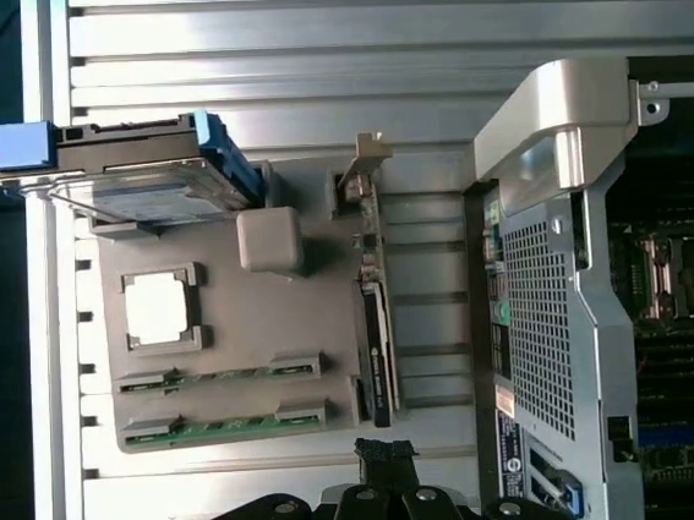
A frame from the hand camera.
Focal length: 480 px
| the slatted table at <278, 45> depth (centimetres) | 38.9 |
| the processor at <162, 307> ↔ the outer stick at <222, 423> distance (centimetres) | 9.5 |
| the outer stick at <222, 423> range from camera (centimetres) | 34.9 |
| the card at <376, 316> compared to the processor at <162, 307>, nearer | card |
